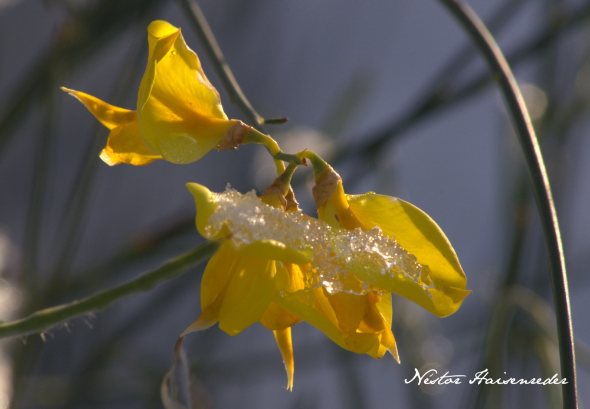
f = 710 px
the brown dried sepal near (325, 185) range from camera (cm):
7.1
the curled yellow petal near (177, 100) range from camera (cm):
7.0
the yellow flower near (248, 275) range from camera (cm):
6.7
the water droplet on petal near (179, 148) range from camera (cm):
6.9
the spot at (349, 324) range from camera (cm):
6.8
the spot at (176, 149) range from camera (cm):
6.9
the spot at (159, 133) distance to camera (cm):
6.8
